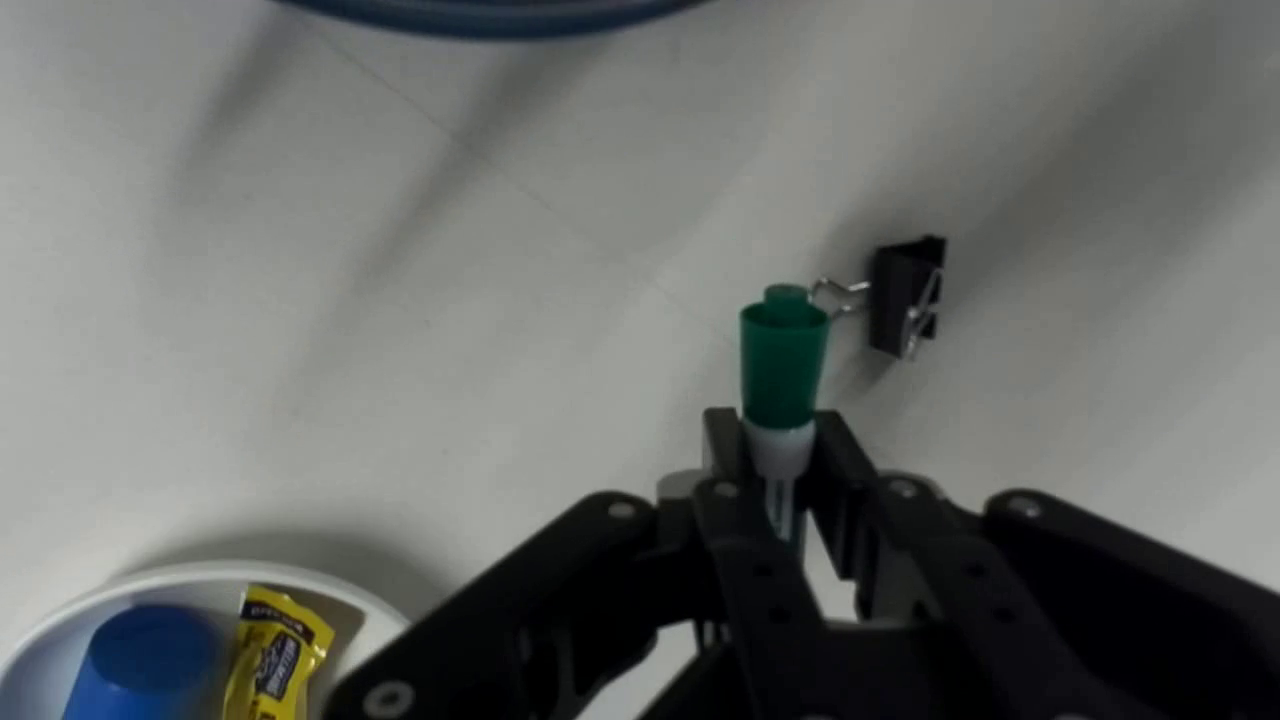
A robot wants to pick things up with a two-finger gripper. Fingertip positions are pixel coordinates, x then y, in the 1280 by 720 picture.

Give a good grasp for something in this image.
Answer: [[887, 388], [915, 190]]

